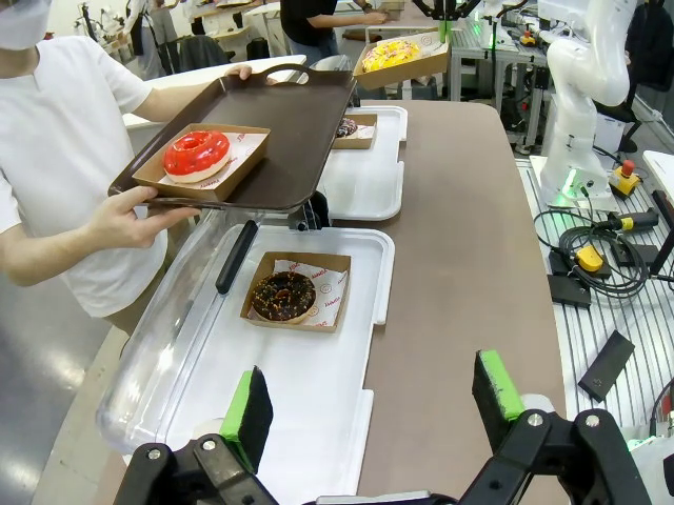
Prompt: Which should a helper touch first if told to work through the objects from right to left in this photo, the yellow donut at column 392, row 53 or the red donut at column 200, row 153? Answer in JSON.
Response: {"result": "the yellow donut"}

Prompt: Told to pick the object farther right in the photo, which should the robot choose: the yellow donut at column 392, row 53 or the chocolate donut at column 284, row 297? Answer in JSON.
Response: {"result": "the yellow donut"}

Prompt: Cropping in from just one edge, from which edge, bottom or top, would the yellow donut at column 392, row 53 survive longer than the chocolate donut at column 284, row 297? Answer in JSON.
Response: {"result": "bottom"}

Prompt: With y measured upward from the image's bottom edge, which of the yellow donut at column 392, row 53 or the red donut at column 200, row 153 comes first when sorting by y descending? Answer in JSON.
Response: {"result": "the yellow donut"}

